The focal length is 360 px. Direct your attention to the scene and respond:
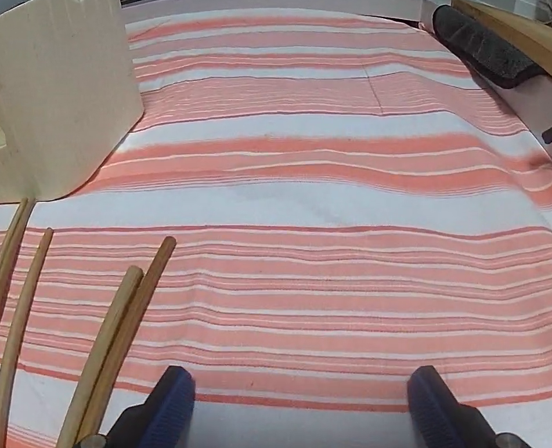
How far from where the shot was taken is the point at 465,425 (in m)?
0.069

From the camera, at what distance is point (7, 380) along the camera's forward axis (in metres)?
0.110

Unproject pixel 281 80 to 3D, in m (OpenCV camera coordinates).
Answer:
(0.003, -0.124, 0.289)

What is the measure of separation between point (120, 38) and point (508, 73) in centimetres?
29.4

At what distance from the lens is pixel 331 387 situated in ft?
0.353

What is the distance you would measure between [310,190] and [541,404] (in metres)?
0.143

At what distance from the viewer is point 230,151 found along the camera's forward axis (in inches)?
8.29

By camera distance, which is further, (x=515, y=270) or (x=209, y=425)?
(x=515, y=270)

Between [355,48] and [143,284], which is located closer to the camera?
[143,284]

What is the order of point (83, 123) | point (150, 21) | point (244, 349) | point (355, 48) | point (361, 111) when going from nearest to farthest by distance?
point (244, 349)
point (83, 123)
point (361, 111)
point (355, 48)
point (150, 21)

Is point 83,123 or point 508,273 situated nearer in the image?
point 508,273

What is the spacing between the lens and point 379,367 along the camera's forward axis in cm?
11.1

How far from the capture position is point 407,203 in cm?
16.7

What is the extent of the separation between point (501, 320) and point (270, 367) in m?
0.092

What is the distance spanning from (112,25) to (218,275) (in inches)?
7.67

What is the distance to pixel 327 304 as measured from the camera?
0.131m

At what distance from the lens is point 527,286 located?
0.408 ft

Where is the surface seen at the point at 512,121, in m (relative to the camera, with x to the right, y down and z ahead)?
(0.181, -0.087, 0.227)

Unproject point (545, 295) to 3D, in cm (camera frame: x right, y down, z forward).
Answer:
(11.6, 2.7, 11.9)

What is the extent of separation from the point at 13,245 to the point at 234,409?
6.26 inches

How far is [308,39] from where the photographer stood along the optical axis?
1.287 ft

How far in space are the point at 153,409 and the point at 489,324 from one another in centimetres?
12.2

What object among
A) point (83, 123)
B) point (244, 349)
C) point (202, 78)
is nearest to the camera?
point (244, 349)
